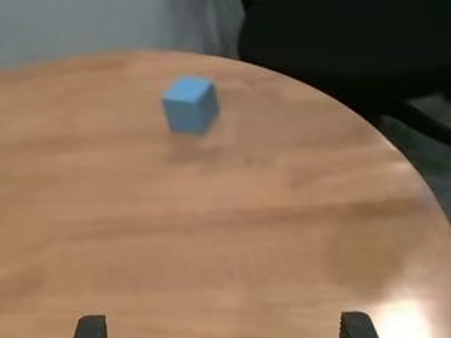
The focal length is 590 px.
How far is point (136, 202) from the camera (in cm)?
40.1
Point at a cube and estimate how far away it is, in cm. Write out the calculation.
Pixel: (190, 103)
Opposite edges: (190, 77), (190, 133)
Apparent size = 133 − 77 = 56 px
Real size ≈ 4.2 cm
Distance = focal length × real size ÷ apparent size = 590 × 4.2 ÷ 56 = 44.2 cm
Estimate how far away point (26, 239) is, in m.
0.40
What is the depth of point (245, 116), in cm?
45.1
